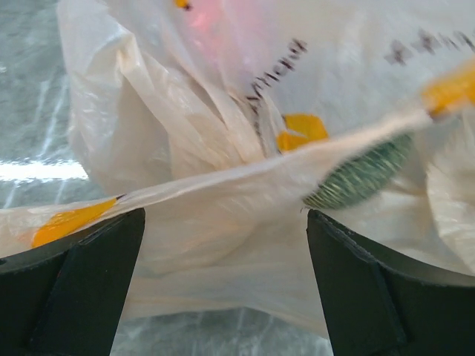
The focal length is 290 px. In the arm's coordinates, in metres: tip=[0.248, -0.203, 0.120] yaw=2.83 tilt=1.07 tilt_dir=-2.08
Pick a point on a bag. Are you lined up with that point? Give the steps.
Bag: at (188, 166)
Where the gripper would land if it went straight down: (188, 218)
Error right in the image ~ -0.014 m
Error up in the image ~ 0.030 m
Image right, in the arm's axes = (cos(yaw), sin(yaw)) = (cos(2.83), sin(2.83)) = (-0.952, 0.307)
Image up, in the arm's axes = (-sin(yaw), cos(yaw)) = (-0.307, -0.952)
Move = error right * image right + error up * image up = -0.014 * (-0.952, 0.307) + 0.030 * (-0.307, -0.952) = (0.004, -0.033) m
New position = tip + move = (0.248, -0.203) + (0.004, -0.033) = (0.252, -0.236) m
Length of the move = sqrt(0.004**2 + (-0.033)**2) = 0.033 m
Lined up (within 0.02 m)? 0.033 >= 0.02, so no
